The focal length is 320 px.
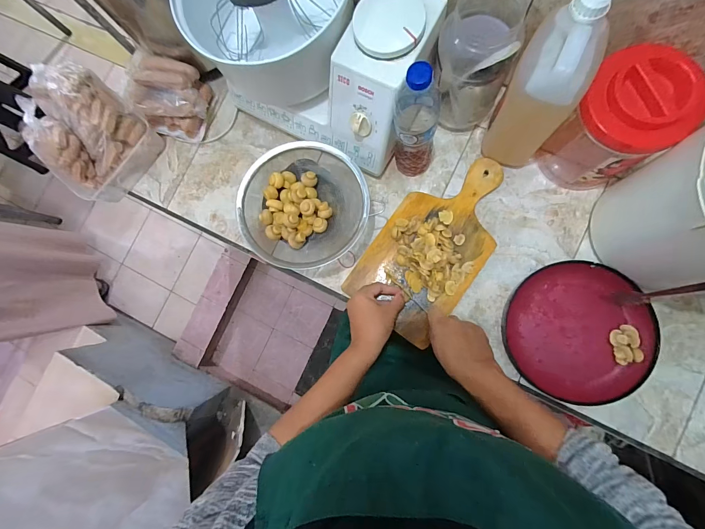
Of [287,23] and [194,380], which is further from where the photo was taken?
[194,380]

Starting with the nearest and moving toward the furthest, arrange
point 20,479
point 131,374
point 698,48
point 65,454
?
point 698,48, point 20,479, point 65,454, point 131,374

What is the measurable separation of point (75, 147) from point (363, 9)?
604 millimetres

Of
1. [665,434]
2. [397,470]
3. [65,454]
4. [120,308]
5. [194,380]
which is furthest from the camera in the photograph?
[120,308]

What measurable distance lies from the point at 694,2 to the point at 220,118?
747mm

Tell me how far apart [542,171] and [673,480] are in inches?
43.48

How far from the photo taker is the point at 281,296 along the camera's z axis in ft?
4.651

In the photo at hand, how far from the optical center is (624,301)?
0.526 m

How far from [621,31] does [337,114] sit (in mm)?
403

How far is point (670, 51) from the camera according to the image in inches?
15.75

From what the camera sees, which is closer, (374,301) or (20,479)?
(374,301)

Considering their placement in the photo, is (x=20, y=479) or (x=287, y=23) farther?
(x=20, y=479)

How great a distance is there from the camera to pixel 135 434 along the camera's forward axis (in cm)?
87.8

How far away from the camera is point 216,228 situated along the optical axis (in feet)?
2.141

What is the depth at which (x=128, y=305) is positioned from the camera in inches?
60.87

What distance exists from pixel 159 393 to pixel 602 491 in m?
1.196

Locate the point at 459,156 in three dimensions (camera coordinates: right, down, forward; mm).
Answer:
(203, -205, 609)

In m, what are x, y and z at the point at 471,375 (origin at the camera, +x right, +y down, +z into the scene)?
(0.161, 0.151, 0.436)

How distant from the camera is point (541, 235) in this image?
1.876 ft

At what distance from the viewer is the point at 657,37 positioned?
0.417m

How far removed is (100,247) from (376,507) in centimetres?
186.1

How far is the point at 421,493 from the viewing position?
19.7 centimetres

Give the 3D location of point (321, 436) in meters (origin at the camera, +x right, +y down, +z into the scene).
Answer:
(-0.024, 0.133, 0.249)
